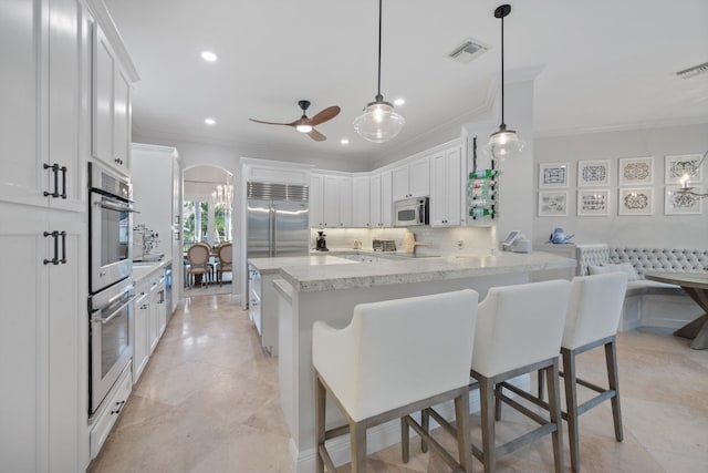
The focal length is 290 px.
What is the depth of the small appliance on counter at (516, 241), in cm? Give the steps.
Opposite edges: (500, 243), (531, 243)
Real span ~ 32.0 cm
Span in the image = 531 - 500 = 31 px
Depth = focal length * real span / span in the image = 290 * 32.0 / 31 = 299.4 cm
